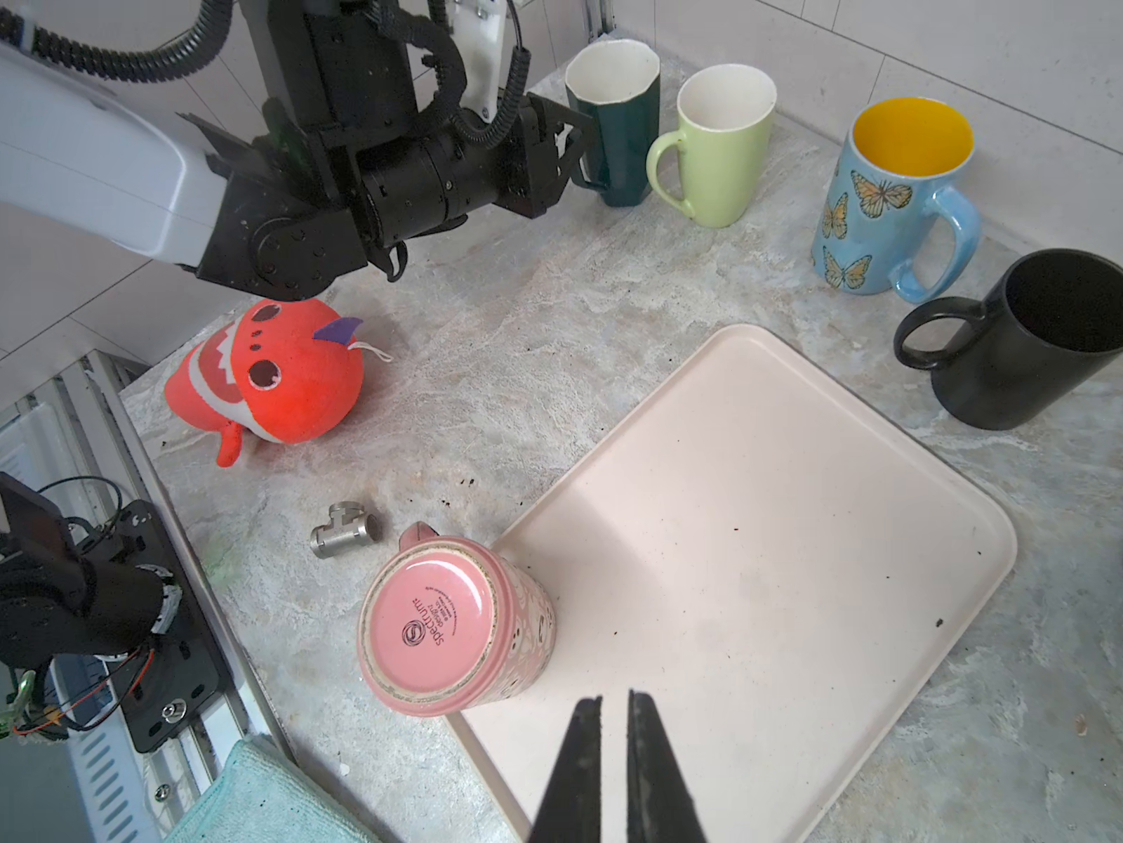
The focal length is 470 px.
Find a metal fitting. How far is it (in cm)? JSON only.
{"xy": [343, 529], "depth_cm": 37.9}
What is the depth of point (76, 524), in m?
0.414
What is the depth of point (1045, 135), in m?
0.401
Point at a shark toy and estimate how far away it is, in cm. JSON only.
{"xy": [276, 373], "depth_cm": 36.9}
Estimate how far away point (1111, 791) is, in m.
0.283
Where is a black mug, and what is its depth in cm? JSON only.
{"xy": [1020, 357], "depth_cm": 30.8}
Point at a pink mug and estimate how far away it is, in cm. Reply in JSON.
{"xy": [445, 627], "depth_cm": 25.0}
